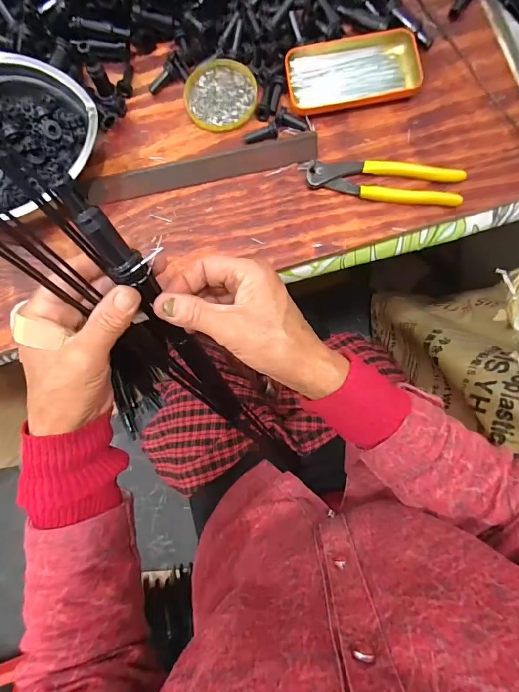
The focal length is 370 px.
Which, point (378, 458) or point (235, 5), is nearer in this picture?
point (378, 458)

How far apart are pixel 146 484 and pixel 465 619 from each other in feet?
3.750

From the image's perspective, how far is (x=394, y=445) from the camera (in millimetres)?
273

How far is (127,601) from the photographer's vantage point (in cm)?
30.2

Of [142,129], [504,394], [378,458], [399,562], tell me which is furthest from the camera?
[504,394]

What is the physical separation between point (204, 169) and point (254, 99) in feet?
0.340

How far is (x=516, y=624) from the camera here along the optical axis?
0.175 m

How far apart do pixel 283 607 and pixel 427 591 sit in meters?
0.098

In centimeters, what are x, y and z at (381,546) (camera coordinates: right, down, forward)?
(9.2, 15.2, 27.8)

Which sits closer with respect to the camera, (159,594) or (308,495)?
(308,495)

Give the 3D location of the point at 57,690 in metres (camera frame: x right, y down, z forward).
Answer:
(-0.137, 0.234, 0.249)

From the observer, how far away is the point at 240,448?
52.4 cm

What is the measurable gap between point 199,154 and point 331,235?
0.601ft

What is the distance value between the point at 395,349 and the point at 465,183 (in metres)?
0.626

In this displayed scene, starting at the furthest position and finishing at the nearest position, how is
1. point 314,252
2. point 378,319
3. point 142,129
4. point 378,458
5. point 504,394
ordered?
point 378,319 → point 504,394 → point 142,129 → point 314,252 → point 378,458

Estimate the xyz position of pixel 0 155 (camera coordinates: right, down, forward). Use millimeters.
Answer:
(-295, -217, 419)

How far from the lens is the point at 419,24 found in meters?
0.424

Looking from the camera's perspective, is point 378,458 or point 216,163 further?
point 216,163

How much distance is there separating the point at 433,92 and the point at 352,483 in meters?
0.459

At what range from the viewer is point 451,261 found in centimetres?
100.9

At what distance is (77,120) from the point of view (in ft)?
1.358

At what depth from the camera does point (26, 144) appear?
0.415 meters

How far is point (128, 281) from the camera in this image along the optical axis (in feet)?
0.802
